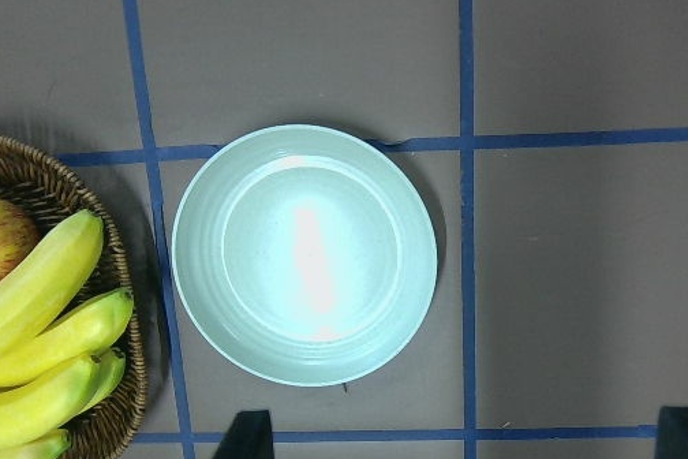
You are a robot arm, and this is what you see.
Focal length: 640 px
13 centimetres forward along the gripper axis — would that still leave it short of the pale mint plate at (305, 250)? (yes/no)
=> Yes
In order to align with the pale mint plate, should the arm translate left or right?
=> Left
